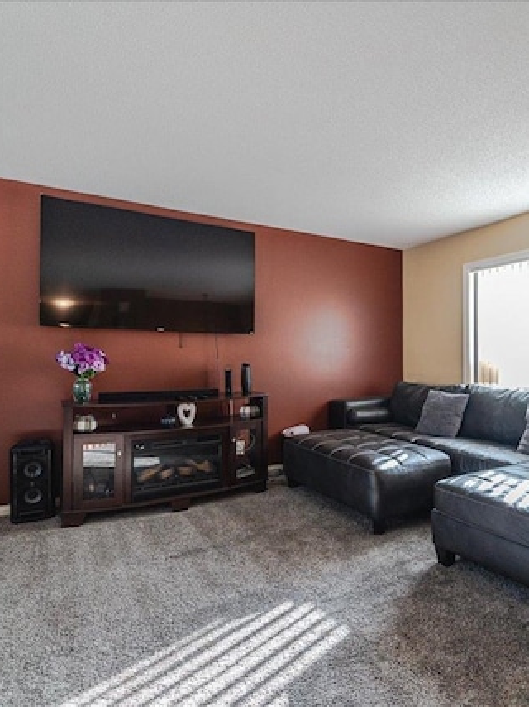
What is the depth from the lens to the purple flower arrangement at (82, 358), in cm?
312.1
